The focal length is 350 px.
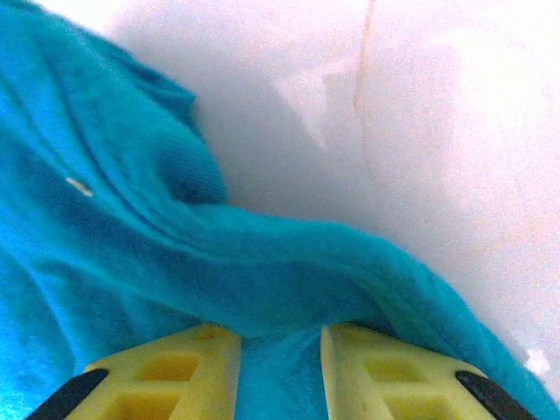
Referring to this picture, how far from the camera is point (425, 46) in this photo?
7.1 centimetres

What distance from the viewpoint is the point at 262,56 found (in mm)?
80

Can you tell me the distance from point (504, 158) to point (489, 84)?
16mm

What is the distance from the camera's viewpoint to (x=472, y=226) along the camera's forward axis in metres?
0.078

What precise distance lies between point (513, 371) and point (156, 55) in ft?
0.381

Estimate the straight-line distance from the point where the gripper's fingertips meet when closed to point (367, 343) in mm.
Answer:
27

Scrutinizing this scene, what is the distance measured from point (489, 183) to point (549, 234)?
17mm

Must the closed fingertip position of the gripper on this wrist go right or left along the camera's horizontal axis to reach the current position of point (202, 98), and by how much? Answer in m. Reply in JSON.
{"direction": "left", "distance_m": 0.020}

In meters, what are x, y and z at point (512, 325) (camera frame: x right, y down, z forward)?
(0.056, 0.028, 0.082)

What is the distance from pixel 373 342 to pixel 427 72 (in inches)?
2.32

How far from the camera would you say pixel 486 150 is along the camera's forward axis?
0.073m

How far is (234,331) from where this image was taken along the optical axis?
0.269ft

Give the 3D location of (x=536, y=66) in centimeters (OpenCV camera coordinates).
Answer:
(5.0, -2.8, 6.6)

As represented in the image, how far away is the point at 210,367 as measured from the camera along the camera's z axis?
0.215ft

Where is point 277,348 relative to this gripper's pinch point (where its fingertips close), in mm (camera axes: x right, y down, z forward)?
(-1, 3, -4)

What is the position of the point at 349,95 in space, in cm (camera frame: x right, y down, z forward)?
(1.6, -2.6, 7.7)

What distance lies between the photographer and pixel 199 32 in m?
0.082

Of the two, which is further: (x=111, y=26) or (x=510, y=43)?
(x=111, y=26)

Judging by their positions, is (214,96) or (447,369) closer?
(447,369)

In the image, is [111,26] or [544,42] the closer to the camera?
[544,42]

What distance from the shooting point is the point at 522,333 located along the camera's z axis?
82 millimetres

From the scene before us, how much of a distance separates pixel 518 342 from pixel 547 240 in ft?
0.088

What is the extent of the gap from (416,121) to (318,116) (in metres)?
0.022

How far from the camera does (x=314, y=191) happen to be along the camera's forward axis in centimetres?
8.6
